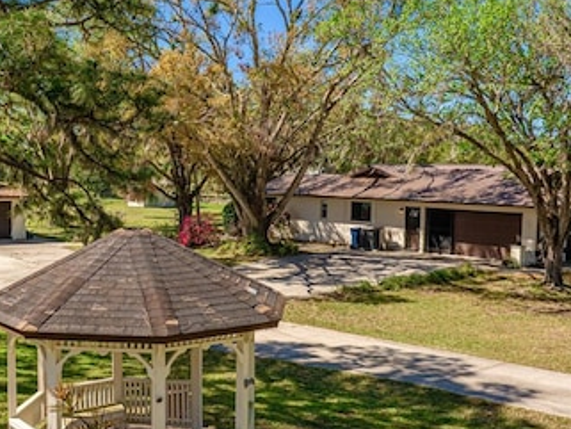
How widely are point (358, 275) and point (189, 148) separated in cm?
843

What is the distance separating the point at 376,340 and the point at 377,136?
10.8 meters

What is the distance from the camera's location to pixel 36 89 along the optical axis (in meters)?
11.3

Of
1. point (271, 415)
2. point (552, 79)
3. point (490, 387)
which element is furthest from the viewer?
point (552, 79)

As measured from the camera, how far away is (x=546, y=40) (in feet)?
70.7

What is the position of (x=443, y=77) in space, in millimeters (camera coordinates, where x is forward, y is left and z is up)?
(21618, -4406, 3861)

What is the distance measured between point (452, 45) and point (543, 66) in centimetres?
272

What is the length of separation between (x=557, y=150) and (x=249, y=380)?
15316mm

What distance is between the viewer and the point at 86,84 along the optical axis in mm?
11699

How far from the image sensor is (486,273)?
1127 inches

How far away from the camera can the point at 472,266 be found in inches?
1165

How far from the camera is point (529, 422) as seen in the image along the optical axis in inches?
495

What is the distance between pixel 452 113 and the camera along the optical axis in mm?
22817

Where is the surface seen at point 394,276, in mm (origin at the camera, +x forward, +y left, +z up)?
(26527, -3809, -2253)

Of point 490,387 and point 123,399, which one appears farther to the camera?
point 490,387

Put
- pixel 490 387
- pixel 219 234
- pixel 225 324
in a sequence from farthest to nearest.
pixel 219 234, pixel 490 387, pixel 225 324

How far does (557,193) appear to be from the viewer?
25784mm

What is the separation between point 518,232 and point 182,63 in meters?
15.3

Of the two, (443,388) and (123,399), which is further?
(443,388)

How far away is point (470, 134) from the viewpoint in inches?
955

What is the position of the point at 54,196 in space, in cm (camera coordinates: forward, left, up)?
(1419, 469, 37)

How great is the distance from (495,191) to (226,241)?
12770 millimetres

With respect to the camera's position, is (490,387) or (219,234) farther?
(219,234)
